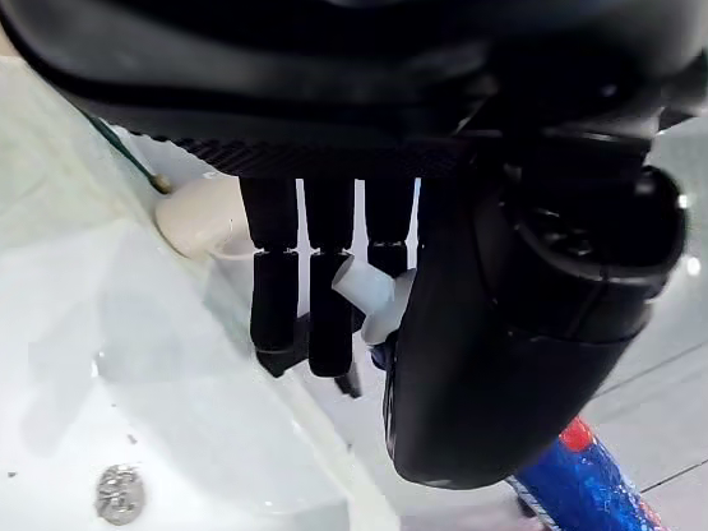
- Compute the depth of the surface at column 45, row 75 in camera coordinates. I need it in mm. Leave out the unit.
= 55
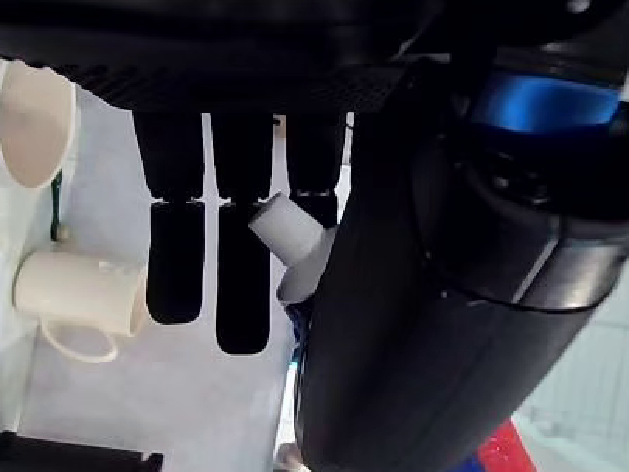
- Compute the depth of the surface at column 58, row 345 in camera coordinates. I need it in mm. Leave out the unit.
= 557
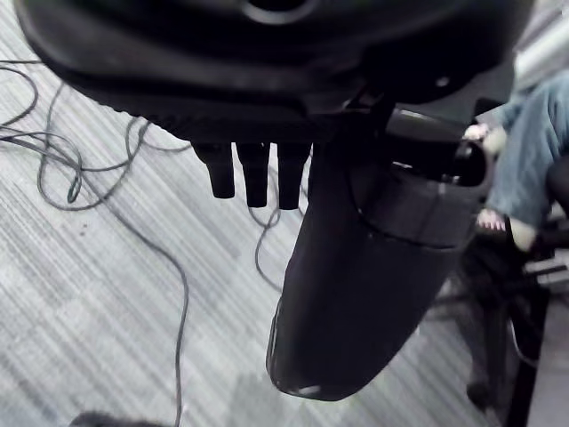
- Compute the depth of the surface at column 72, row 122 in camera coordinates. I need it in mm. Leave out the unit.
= 634
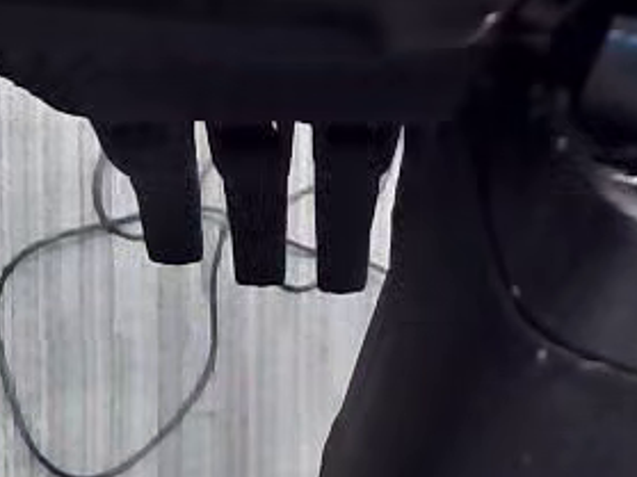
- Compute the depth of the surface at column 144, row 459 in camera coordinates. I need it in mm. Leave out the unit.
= 717
